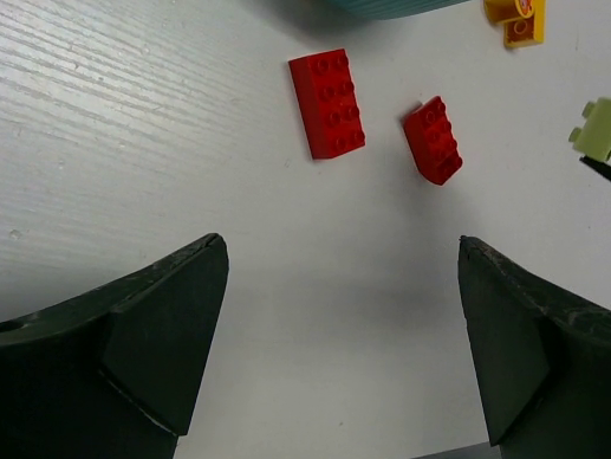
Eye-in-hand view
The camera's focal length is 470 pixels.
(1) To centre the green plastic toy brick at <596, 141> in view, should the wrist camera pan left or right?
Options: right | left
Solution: right
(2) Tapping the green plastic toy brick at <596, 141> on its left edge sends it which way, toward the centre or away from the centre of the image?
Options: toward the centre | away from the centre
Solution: away from the centre
